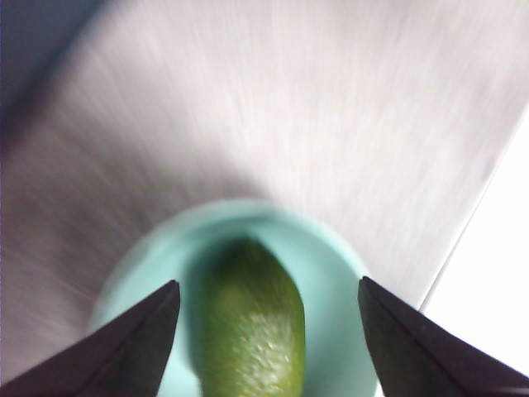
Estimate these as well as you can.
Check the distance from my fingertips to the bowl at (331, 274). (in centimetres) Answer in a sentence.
The bowl at (331, 274) lies roughly 6.5 cm from the fingertips.
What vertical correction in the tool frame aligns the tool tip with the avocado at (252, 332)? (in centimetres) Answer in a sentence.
The up/down move of the end effector in its own frame that lines it up with the avocado at (252, 332) is 3.7 cm down.
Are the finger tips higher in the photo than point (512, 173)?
No.
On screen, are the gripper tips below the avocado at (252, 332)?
No.
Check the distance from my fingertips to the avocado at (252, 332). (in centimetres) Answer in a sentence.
The avocado at (252, 332) lies roughly 4.4 cm from the fingertips.
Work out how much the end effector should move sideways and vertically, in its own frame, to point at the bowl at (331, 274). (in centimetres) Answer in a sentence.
The sideways and vertical offset from the gripper's axis to the bowl at (331, 274) is 2.8 cm right and 2.6 cm down.
